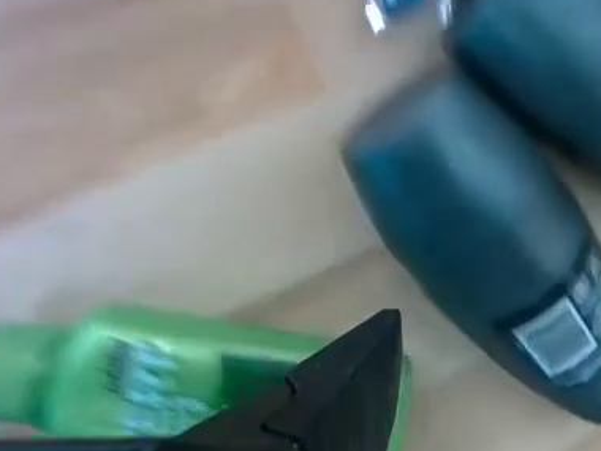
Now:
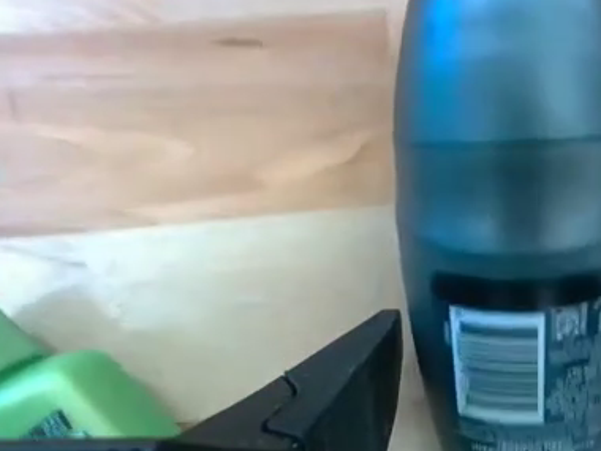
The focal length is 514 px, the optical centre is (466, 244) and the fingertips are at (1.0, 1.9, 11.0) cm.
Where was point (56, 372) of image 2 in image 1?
[94, 324]
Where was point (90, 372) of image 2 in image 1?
[122, 313]
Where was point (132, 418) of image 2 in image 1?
[185, 326]
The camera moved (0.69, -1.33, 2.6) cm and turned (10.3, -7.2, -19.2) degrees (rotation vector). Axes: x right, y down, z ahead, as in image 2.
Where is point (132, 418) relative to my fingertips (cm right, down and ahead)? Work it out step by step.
Same point in image 1: (185, 326)
Lens distortion: small
With the camera's turn undone = (185, 326) rotated by (-10.3, 7.2, 19.2) degrees = (231, 329)
Parallax in x = 231 - 132 = 99 px
Pixels from centre = 231 - 466 = -235 px
Depth = (focal length · move right - pixels from centre · move ahead) / parallax = (514 · 0.69 - (-235) · 2.6) / 99 = (354.66 - (-611)) / 99 = 965.66 / 99 = 9.8 cm
Right of the camera = (x - centre x) · depth / focal length = (132 - 466) · 9.8 / 514 = -6.4 cm
Down from the camera = (y - centre y) · depth / focal length = (418 - 244) · 9.8 / 514 = 3.3 cm
Offset = (right, down, depth) - fingertips = (-6.4, 3.3, 9.8) - (1.0, 1.9, 11.0) = (-7.4, 1.4, -1.2) cm
Between the fingers? no
